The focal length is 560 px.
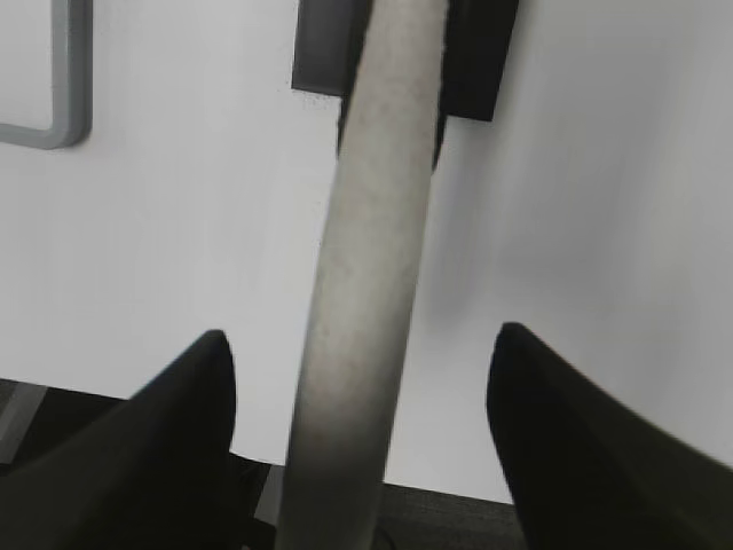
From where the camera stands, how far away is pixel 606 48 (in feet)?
0.681

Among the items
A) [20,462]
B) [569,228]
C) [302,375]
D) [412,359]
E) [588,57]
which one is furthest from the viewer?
[20,462]

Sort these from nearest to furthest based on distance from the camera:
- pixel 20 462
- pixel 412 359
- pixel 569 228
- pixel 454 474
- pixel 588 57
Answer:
pixel 588 57 → pixel 569 228 → pixel 412 359 → pixel 454 474 → pixel 20 462

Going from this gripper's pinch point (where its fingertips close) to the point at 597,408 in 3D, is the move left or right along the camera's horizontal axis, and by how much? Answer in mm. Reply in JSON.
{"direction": "right", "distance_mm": 35}

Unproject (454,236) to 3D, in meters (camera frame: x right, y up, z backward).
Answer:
(0.036, 0.007, -0.238)

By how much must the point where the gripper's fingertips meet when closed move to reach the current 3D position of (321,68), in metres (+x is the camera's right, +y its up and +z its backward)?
(-0.016, 0.094, -0.088)

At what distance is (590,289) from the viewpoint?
244 mm

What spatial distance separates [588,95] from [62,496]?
210 mm

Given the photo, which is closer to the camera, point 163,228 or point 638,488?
point 638,488

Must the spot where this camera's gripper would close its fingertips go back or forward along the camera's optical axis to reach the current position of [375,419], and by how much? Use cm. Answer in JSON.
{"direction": "back", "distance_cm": 2.6}

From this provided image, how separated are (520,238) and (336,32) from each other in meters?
0.111

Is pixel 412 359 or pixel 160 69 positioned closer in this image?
pixel 160 69

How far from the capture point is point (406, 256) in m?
0.089

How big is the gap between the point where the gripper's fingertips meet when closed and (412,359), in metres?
0.144

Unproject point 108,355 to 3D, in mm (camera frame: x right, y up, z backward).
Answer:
(-123, -49, -268)

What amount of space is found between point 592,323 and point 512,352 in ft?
0.536

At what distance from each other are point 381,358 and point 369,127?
3.7 centimetres

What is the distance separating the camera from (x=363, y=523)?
0.333ft

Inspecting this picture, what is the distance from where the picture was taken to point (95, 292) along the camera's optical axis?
0.255 m

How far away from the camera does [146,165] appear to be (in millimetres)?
232

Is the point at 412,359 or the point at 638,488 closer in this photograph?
the point at 638,488

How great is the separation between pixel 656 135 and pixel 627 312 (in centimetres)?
7.7

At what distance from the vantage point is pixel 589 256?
23.8 cm

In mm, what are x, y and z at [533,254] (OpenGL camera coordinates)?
(70, -1, -239)

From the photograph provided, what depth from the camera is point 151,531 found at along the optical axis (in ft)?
0.253

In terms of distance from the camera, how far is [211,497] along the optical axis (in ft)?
0.344

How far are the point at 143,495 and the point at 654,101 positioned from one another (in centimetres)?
21.5
